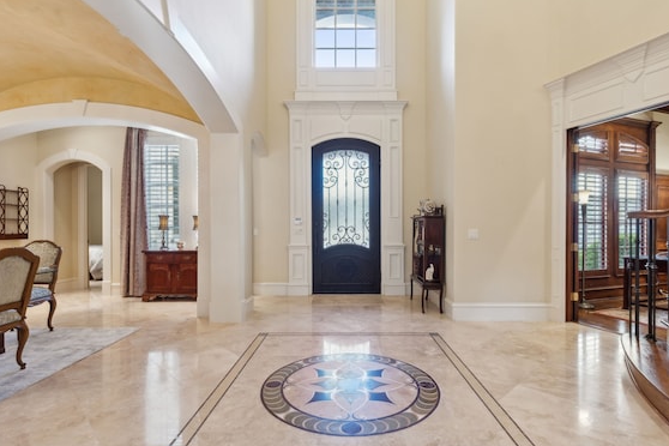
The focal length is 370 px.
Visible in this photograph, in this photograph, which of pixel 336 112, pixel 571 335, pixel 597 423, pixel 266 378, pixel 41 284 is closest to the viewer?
pixel 597 423

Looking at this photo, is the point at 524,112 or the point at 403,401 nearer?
the point at 403,401

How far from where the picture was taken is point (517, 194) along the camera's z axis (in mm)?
4703

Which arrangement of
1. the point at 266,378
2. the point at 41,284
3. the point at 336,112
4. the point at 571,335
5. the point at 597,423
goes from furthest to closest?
the point at 336,112, the point at 41,284, the point at 571,335, the point at 266,378, the point at 597,423

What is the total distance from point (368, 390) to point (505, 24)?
183 inches

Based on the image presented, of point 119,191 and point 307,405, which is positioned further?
point 119,191

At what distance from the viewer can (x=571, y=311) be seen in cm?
453

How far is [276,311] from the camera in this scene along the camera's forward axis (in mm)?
5293

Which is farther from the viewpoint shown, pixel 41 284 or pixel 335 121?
pixel 335 121

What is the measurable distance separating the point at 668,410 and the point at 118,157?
25.8 ft

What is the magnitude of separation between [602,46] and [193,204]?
20.8 ft

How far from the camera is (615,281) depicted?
585 centimetres

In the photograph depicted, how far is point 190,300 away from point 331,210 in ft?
9.13

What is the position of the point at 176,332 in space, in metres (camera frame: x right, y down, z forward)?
(-1.81, 1.26, 4.25)

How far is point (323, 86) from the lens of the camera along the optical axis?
6581 millimetres

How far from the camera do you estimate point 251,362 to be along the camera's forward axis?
3285 millimetres

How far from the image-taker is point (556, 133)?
4.61m

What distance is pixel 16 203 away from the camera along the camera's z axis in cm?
646

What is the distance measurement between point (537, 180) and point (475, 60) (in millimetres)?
1713

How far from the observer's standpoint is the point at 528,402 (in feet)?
8.15

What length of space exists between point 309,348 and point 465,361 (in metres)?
1.47

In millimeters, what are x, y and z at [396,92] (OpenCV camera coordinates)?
(1077, -2259, 6502)

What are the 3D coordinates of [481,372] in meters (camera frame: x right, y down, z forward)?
(1.22, 1.24, 3.03)
